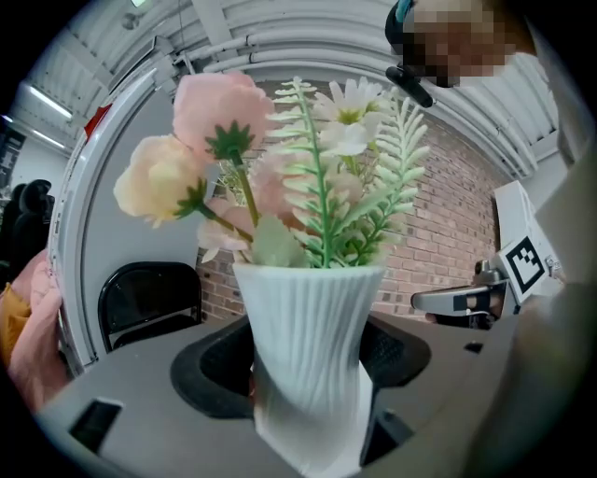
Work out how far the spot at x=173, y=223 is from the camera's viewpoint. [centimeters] 42.4 centimetres
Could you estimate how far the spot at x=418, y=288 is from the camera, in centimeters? 59.3 centimetres
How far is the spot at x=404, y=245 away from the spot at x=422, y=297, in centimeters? 60.0 centimetres
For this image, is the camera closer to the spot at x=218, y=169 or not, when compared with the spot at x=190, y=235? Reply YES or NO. NO
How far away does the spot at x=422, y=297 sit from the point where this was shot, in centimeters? 15.0 centimetres
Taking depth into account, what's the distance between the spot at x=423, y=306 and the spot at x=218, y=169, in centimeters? 87.8 centimetres
